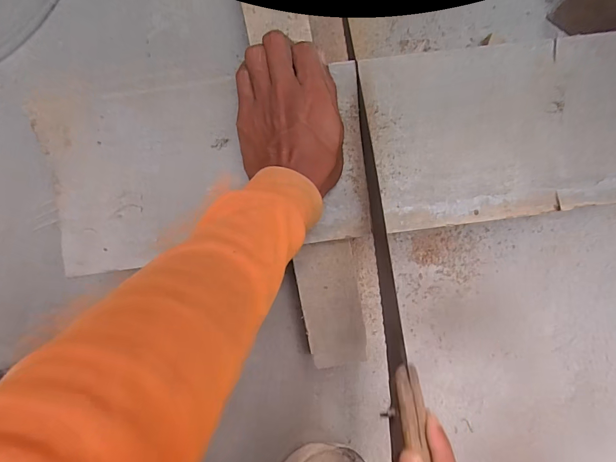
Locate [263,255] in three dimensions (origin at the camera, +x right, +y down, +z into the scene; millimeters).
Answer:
(-26, 15, 225)

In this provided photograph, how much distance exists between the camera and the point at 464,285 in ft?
1.333

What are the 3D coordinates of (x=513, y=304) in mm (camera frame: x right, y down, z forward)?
(226, 80, 408)

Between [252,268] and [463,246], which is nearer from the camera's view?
[252,268]

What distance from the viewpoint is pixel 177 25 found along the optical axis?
38.2 cm

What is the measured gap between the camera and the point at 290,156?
0.295m

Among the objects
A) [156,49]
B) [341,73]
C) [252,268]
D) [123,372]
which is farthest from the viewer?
[156,49]

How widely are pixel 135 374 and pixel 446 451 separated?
216 millimetres

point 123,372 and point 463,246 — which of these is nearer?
point 123,372

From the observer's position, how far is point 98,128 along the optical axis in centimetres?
32.9

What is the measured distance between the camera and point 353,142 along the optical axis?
1.119 feet

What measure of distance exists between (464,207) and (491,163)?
0.157ft

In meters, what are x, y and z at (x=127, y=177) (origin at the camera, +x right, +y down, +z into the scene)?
(-0.160, -0.047, 0.337)

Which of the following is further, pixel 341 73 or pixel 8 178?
pixel 8 178

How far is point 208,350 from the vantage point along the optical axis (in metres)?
0.169

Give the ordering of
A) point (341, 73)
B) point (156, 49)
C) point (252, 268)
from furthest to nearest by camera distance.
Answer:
point (156, 49) > point (341, 73) > point (252, 268)

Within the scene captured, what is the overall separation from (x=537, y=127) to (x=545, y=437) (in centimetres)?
34.1

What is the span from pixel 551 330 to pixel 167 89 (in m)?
0.463

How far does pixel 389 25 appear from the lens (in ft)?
1.261

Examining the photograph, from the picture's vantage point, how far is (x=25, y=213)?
0.407 meters

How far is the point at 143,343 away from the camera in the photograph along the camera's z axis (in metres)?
0.144

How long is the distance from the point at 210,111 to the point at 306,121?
0.097 m

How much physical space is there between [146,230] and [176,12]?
0.223 meters
